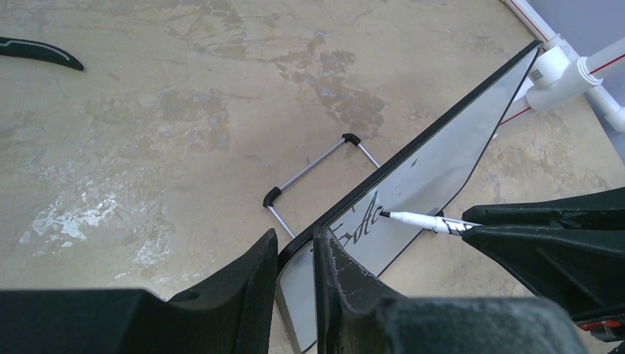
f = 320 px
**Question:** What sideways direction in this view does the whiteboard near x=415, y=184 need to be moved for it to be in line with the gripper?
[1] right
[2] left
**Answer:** 2

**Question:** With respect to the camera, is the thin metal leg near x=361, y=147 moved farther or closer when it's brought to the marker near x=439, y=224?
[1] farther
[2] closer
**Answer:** 2

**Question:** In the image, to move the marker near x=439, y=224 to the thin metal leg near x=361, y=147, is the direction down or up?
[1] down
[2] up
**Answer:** 2

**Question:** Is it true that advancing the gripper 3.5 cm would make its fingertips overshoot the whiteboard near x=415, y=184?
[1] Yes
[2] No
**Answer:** 2

